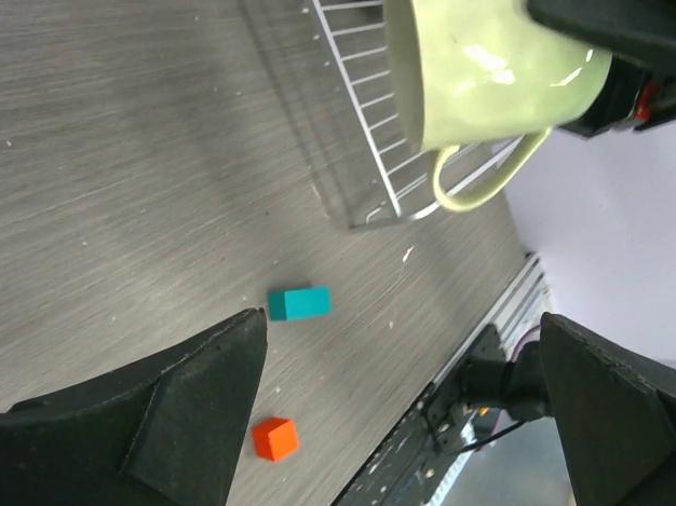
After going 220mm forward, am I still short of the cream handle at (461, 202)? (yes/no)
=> No.
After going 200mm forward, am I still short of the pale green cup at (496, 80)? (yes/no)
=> No.
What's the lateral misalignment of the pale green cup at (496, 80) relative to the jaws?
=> 37mm right.
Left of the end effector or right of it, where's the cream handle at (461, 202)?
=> Right.
